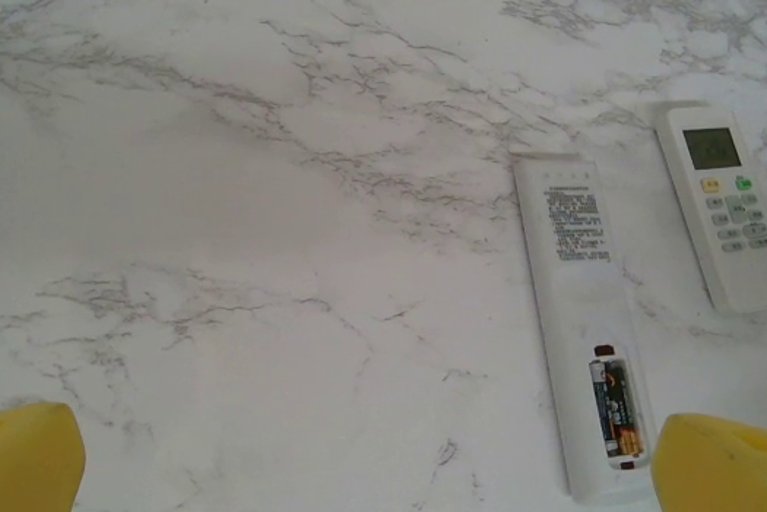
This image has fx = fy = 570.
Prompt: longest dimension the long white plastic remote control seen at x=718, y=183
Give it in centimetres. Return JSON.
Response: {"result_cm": 13.1}

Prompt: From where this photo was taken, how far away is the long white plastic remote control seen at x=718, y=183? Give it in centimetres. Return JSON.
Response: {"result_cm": 34.5}

